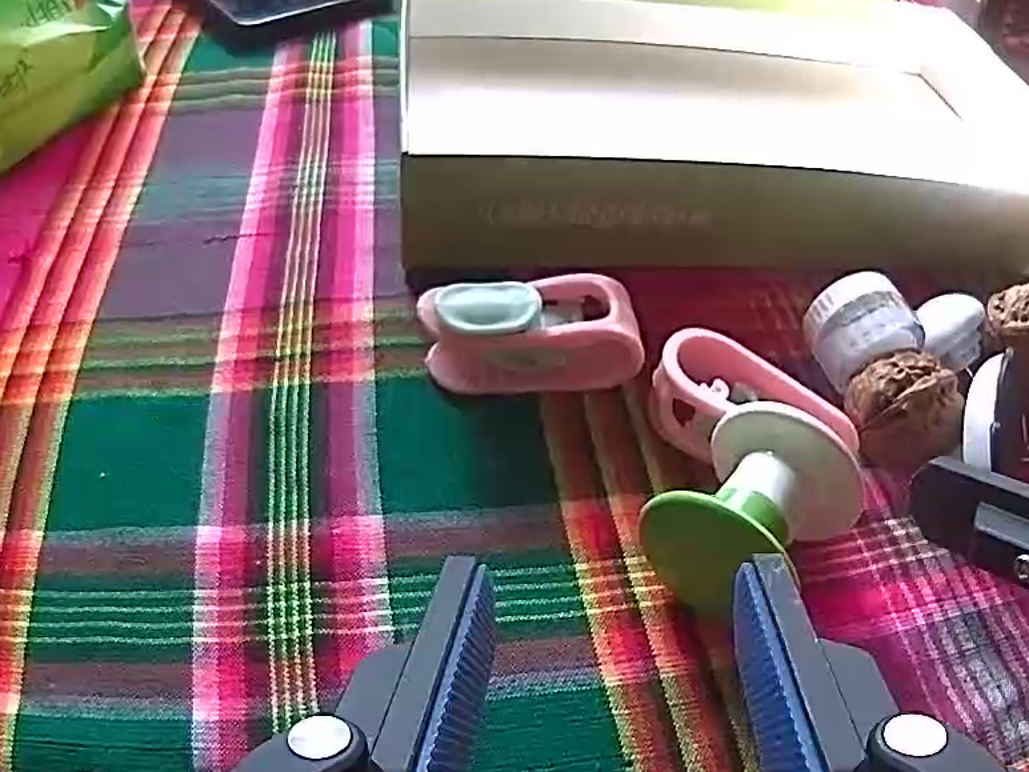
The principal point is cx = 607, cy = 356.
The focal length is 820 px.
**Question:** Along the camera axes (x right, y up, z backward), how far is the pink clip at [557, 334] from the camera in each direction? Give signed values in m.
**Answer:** (-0.011, 0.008, -0.175)

